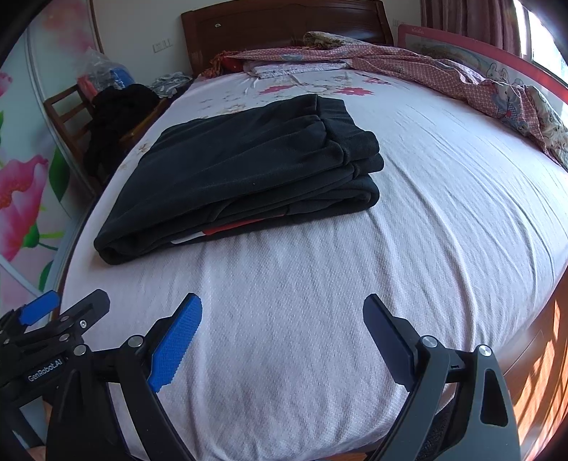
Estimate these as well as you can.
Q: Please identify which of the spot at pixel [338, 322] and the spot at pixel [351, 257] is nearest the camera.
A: The spot at pixel [338, 322].
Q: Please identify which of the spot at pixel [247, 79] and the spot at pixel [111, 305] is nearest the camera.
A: The spot at pixel [111, 305].
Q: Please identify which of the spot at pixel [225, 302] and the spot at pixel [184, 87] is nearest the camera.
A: The spot at pixel [225, 302].
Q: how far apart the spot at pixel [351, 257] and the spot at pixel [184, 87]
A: Around 165.3 cm.
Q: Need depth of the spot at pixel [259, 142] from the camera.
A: Around 20.7 cm.
